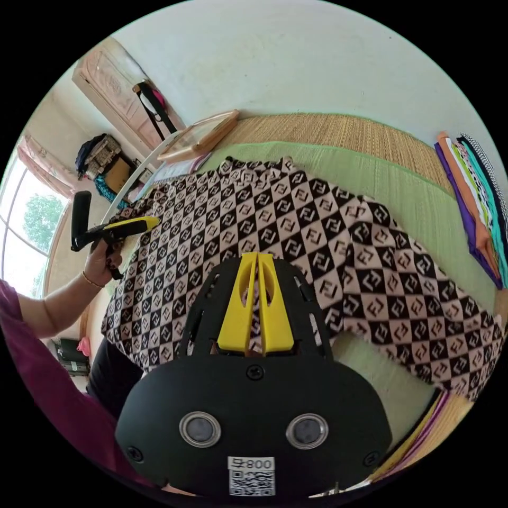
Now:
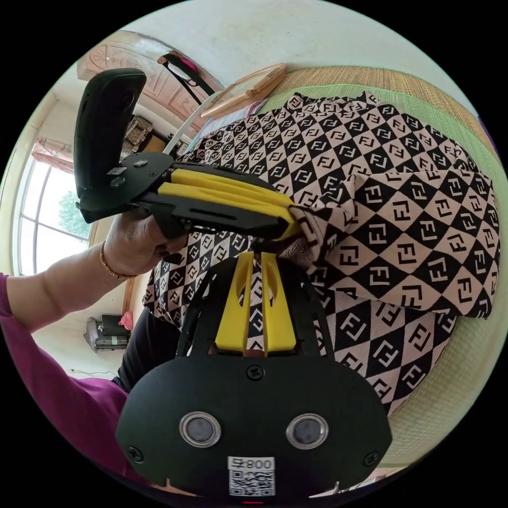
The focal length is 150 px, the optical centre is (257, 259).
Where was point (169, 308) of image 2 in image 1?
[121, 338]
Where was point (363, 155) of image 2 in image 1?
[257, 230]
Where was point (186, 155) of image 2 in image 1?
[138, 201]
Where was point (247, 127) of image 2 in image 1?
[187, 186]
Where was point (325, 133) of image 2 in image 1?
[236, 207]
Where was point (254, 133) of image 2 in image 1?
[190, 195]
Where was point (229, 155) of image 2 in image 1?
[169, 213]
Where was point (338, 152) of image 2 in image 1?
[239, 227]
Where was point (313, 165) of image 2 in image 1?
[219, 240]
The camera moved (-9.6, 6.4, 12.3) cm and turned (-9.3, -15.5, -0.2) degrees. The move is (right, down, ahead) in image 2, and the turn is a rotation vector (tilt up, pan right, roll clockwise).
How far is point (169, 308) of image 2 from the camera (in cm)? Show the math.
Match in image 1: (121, 338)
Lens distortion: too large to triangulate
Depth ≈ 32.9 cm
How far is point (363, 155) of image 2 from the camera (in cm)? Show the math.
Match in image 1: (257, 230)
Lens distortion: too large to triangulate
Depth ≈ 18.4 cm
